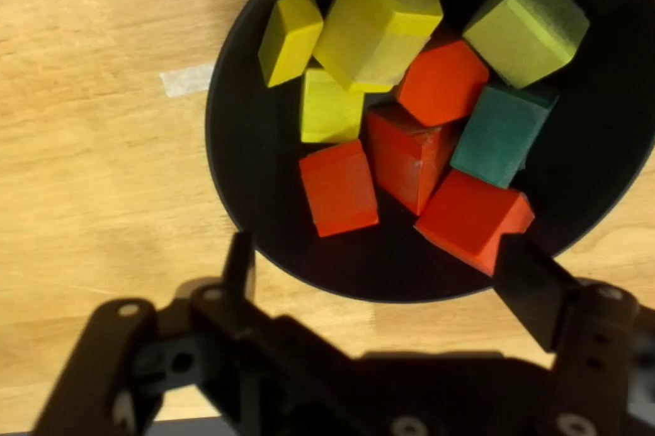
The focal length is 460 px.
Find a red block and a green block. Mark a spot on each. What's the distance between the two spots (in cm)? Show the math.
Red block: pixel (472, 216), depth ~ 21.3 cm
Green block: pixel (502, 137), depth ~ 20.0 cm
Difference across the image ~ 3.6 cm
Depth difference = 21.3 - 20.0 = 1.3 cm
Total distance = sqrt(difference across the image**2 + depth difference**2) = sqrt(3.6**2 + 1.3**2) = 3.8 cm
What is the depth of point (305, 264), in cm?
22.8
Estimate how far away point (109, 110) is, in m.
0.243
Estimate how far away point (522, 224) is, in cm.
21.7
